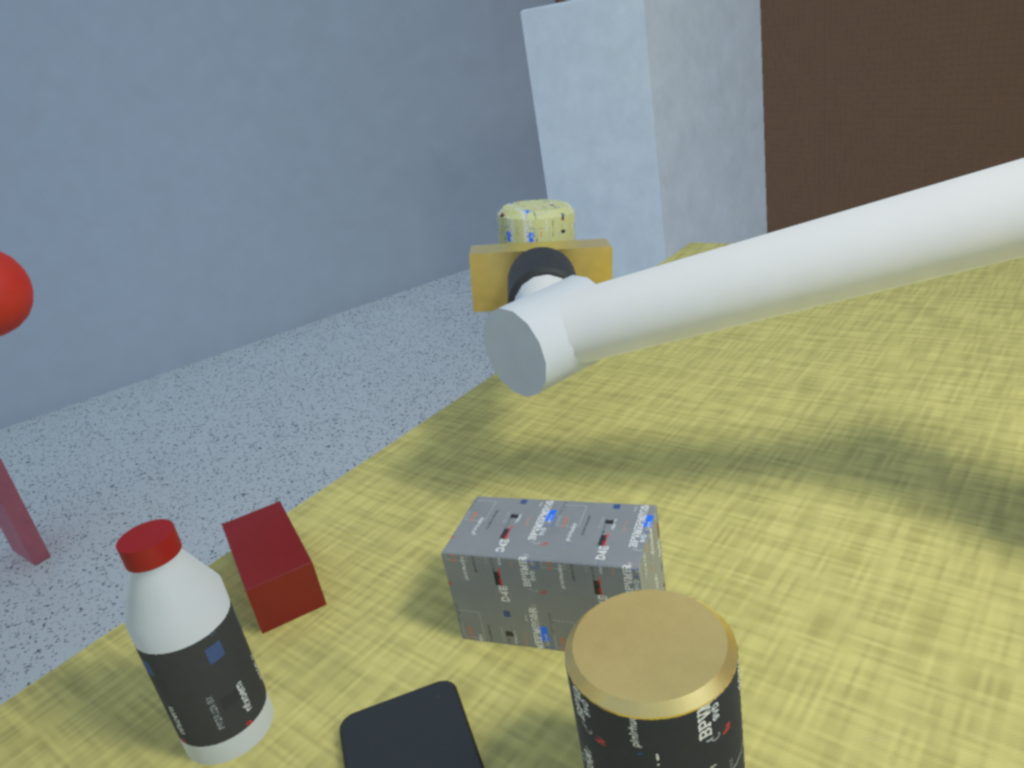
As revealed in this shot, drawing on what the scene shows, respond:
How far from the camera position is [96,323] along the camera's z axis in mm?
3274

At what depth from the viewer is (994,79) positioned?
2.428m

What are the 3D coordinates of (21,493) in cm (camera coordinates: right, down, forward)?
(-164.8, 36.8, 261.9)

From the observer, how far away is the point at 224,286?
3514mm

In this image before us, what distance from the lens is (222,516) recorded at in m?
2.261

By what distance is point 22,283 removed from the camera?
1.566 feet

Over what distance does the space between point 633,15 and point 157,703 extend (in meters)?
1.363

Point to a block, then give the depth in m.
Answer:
(273, 566), 0.555 m

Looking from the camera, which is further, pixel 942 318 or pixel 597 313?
pixel 942 318

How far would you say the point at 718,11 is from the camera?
5.389 ft

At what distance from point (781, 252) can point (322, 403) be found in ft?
8.452

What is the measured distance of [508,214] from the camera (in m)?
0.740

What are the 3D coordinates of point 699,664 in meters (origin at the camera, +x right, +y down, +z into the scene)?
(0.077, 0.115, 0.319)

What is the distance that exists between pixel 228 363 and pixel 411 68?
1629 mm

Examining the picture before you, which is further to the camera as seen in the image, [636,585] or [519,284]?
[519,284]

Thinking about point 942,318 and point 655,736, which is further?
point 942,318

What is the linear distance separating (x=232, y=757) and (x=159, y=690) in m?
0.061

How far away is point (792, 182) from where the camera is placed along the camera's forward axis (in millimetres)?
3195
